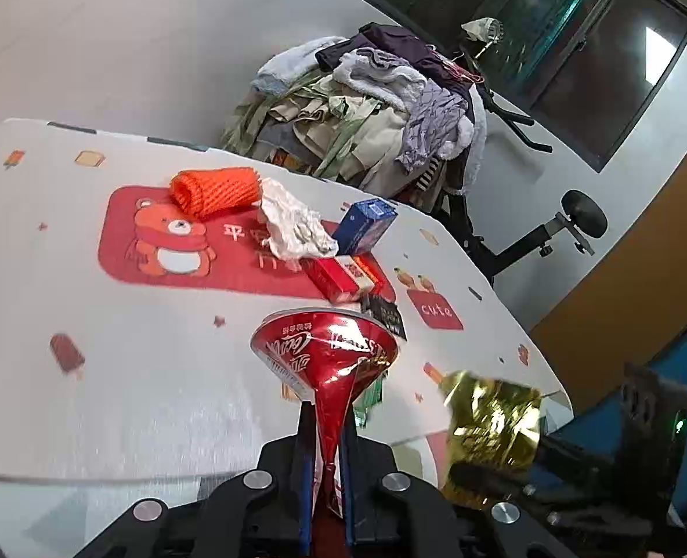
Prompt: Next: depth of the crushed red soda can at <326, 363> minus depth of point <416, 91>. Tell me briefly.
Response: Just about -83.8 cm.

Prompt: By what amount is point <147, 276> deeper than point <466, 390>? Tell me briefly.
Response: Depth difference is 8.6 cm.

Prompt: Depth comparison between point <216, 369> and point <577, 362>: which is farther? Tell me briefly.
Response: It's point <577, 362>.

